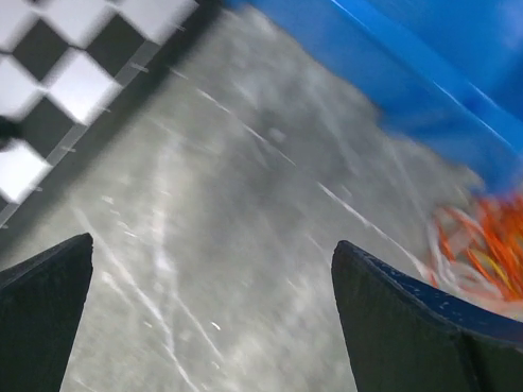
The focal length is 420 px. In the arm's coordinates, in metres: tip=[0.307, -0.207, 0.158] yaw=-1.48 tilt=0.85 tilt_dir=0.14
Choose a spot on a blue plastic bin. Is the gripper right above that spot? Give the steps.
Blue plastic bin: at (447, 30)
Going straight down, the gripper lands at: (233, 217)
Offset right in the image ≈ 0.141 m
Offset up in the image ≈ 0.127 m
Image right, in the arm's axes = (cos(yaw), sin(yaw)) = (cos(-1.48), sin(-1.48)) = (0.091, -0.996)
Image up, in the arm's axes = (-sin(yaw), cos(yaw)) = (0.996, 0.091)
Move = offset right · image right + offset up · image up = 0.141 · (0.091, -0.996) + 0.127 · (0.996, 0.091) = (0.139, -0.129) m
New position = tip + move = (0.307, -0.207) + (0.139, -0.129) = (0.446, -0.336) m
Length of the move = √(0.139² + (-0.129)²) = 0.190 m
Lined up (within 0.02 m)? 0.190 ≥ 0.02, so no
